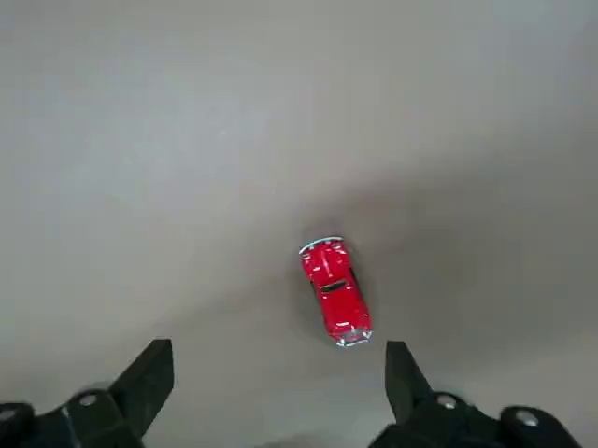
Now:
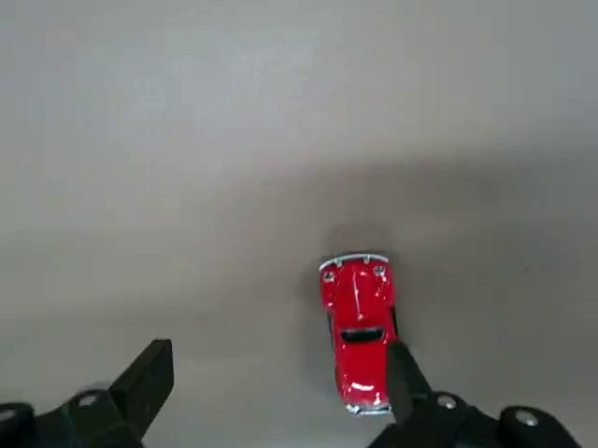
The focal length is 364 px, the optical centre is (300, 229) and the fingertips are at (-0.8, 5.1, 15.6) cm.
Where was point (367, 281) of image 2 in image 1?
[331, 254]
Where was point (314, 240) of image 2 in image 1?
[291, 237]
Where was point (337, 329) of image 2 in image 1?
[317, 287]
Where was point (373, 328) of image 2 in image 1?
[339, 281]
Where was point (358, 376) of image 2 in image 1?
[336, 315]
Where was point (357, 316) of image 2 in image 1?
[328, 276]
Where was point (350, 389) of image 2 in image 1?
[334, 326]
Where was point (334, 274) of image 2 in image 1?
[309, 254]
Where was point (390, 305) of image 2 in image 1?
[348, 266]
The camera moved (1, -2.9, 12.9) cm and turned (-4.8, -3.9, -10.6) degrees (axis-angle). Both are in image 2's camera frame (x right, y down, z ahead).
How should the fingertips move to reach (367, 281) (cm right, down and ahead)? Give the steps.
Match in image 1: (331, 254)
Lens distortion: small
Without the rotation = (331, 254) rotated by (4.8, 3.9, 10.6) degrees = (354, 231)
Shift in y = 231 - 281 = -50 px
Pixels from centre = 231 - 229 = 2 px
Depth = (focal length * move down - pixels from centre * move ahead) / shift = (364 * (-2.9) - 2 * 12.9) / (-50) = (-1055.6 - 25.8) / (-50) = -1081.4 / (-50) = 21.6 cm
Right of the camera = (x - centre x) * depth / focal length = (367 - 300) * 21.6 / 364 = 4.0 cm
Down from the camera = (y - centre y) * depth / focal length = (281 - 229) * 21.6 / 364 = 3.1 cm
Offset = (right, down, depth) - fingertips = (4.0, 3.1, 21.6) - (-0.8, 5.1, 15.6) = (4.8, -2.0, 6.0) cm
Is that point where the fingertips would close? no
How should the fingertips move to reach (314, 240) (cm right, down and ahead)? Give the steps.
Match in image 1: (291, 237)
Lens distortion: small
Without the rotation = (291, 237) rotated by (4.8, 3.9, 10.6) degrees = (317, 207)
Shift in y = 207 - 240 = -33 px
Pixels from centre = 207 - 229 = -22 px
Depth = (focal length * move down - pixels from centre * move ahead) / shift = (364 * (-2.9) - (-22) * 12.9) / (-33) = (-1055.6 - (-283.8)) / (-33) = -771.8 / (-33) = 23.4 cm
Right of the camera = (x - centre x) * depth / focal length = (314 - 300) * 23.4 / 364 = 0.9 cm
Down from the camera = (y - centre y) * depth / focal length = (240 - 229) * 23.4 / 364 = 0.7 cm
Offset = (right, down, depth) - fingertips = (0.9, 0.7, 23.4) - (-0.8, 5.1, 15.6) = (1.7, -4.4, 7.8) cm
Is that point where the fingertips would close? no
